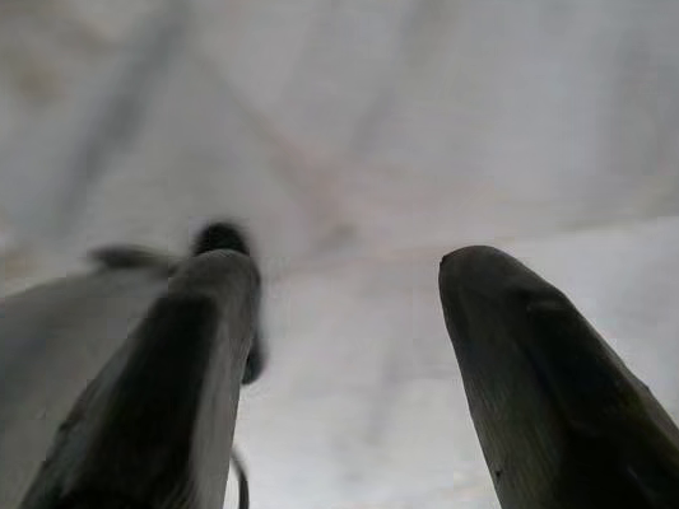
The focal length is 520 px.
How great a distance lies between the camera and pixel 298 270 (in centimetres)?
62.3

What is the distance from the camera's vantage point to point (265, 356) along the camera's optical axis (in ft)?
2.061

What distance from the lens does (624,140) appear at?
2.458 feet

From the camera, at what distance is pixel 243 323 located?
9.2cm

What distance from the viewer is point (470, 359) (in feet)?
0.287

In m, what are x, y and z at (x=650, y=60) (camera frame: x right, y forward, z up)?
(0.463, 0.758, 0.290)

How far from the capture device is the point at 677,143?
29.88 inches

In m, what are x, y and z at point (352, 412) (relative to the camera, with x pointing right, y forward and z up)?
(0.015, 0.646, -0.195)

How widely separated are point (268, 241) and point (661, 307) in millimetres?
576

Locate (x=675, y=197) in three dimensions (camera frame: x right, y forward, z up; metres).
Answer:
(0.493, 0.756, 0.084)

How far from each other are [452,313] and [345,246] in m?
0.531

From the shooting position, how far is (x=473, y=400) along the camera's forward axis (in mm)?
88

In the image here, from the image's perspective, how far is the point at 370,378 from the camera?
0.644 m

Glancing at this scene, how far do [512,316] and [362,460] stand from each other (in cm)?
63.3

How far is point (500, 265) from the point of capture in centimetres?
8.7

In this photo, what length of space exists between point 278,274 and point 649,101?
1.980 feet
